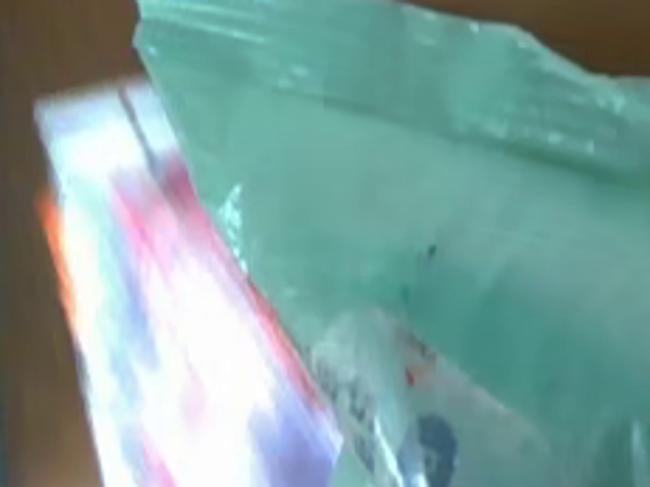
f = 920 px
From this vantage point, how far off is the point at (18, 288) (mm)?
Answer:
533 millimeters
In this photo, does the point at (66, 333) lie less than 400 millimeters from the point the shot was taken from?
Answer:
nope
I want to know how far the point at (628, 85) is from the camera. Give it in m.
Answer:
0.189 meters
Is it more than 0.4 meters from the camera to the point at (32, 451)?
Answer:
yep
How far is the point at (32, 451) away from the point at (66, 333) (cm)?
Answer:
9.7 centimeters
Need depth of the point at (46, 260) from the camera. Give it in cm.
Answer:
49.6 centimeters
